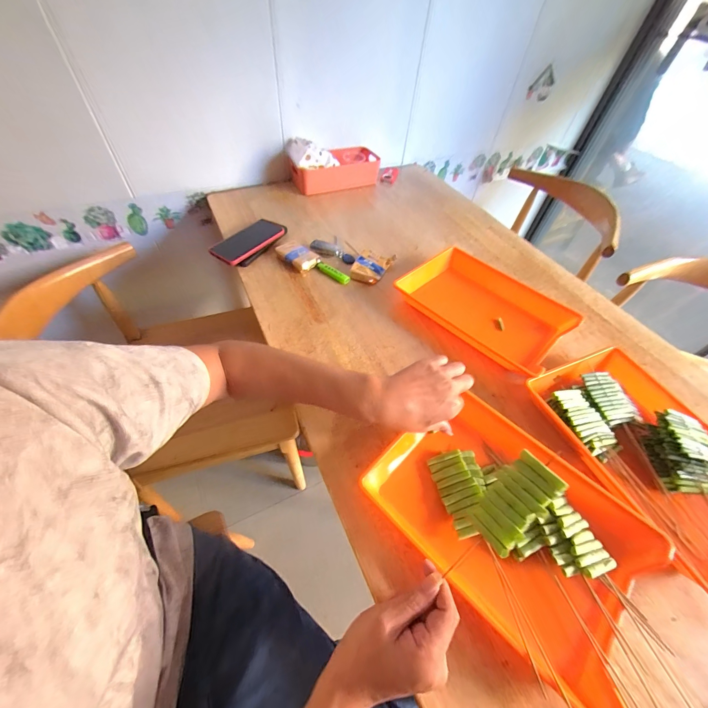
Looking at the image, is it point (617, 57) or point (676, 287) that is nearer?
point (617, 57)

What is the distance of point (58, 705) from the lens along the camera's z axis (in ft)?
0.65

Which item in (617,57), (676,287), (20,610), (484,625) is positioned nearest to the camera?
(20,610)

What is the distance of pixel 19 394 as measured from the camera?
18.6cm

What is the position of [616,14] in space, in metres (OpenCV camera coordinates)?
(0.730, -0.943, 0.872)

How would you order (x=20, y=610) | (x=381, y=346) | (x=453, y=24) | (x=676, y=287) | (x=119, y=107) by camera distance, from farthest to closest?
(x=676, y=287) > (x=453, y=24) > (x=119, y=107) > (x=381, y=346) > (x=20, y=610)

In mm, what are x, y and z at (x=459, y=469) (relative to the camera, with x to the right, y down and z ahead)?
(131, 144, 392)

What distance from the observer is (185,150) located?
2.317 ft

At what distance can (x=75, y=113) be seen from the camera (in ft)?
1.69

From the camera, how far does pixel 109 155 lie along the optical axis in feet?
1.89

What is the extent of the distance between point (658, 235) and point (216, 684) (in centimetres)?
242.7

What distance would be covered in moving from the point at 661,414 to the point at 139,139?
1.10 meters

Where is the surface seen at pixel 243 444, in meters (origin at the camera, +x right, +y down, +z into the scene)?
(-0.248, 0.204, 0.707)

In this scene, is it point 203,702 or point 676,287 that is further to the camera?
point 676,287

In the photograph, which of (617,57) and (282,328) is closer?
(282,328)

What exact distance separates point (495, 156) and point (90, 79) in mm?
1149

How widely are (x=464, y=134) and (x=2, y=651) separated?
1.34 metres

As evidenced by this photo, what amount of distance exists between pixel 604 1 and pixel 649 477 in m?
1.22

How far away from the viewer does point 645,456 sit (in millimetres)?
427

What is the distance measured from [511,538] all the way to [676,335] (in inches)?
72.84

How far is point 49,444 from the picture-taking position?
0.19 m

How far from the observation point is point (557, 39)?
88.3cm

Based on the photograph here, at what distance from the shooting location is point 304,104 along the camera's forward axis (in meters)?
0.76
